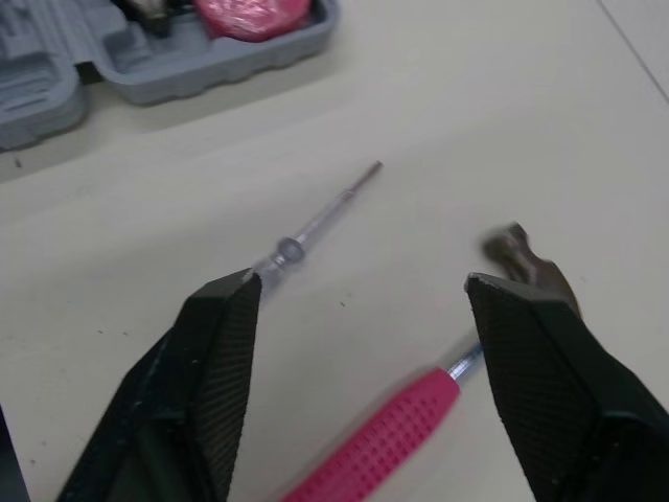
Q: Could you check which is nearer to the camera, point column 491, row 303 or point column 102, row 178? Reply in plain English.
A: Point column 491, row 303 is nearer the lens.
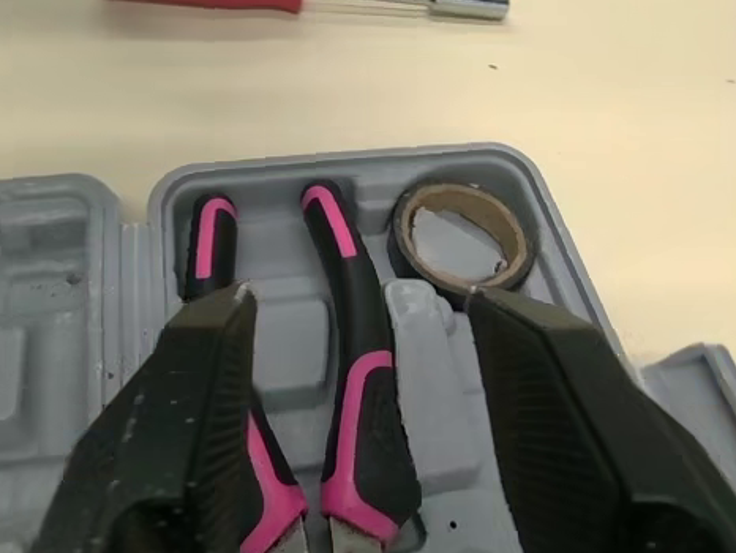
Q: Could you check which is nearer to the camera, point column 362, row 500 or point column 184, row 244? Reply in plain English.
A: Point column 362, row 500 is nearer the lens.
